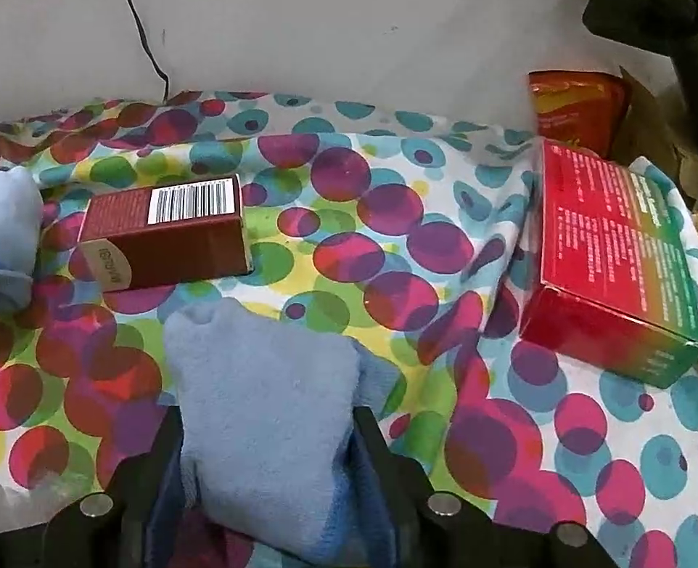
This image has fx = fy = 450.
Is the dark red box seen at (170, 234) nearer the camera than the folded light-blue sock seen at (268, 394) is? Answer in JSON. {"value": false}
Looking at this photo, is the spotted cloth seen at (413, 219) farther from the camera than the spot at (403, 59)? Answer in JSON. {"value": false}
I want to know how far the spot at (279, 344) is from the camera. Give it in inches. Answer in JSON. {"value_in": 4.1}
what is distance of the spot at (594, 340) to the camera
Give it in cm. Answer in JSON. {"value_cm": 14.4}
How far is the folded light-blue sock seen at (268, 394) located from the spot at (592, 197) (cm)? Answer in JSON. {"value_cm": 16.0}
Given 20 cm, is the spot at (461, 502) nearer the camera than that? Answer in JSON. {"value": true}
